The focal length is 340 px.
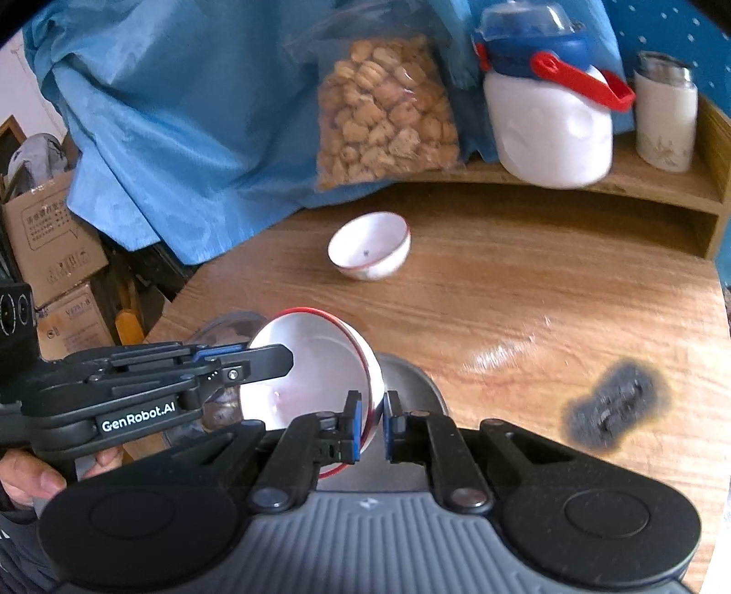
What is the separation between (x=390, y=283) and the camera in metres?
0.338

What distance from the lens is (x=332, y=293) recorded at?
361 mm

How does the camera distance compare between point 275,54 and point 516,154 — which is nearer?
point 516,154

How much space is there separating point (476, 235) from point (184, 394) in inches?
12.20

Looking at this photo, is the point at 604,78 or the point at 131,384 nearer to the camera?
the point at 131,384

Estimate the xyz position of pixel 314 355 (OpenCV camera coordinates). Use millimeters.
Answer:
(-29, 20, 169)

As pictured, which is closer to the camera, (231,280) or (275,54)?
(275,54)

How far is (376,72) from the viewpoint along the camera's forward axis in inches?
9.94

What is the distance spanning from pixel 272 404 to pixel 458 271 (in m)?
0.218

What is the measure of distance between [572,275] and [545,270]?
0.085ft

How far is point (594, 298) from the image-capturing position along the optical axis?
241 millimetres

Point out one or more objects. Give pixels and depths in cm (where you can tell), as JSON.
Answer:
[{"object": "held bowl", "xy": [310, 365], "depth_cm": 17.2}, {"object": "shiny steel bowl", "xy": [411, 379]}, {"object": "small white jar", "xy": [664, 124]}, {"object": "low wooden shelf", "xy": [640, 182], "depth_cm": 21.0}]

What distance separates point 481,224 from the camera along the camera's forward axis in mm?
346

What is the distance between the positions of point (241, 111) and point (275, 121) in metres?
0.058

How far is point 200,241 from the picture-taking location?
19.71 inches

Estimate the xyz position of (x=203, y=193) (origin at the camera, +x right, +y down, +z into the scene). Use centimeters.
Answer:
(-27.8, -20.5, 48.7)

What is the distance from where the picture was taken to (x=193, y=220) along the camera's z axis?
48.6cm

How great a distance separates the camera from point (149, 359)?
0.168 meters
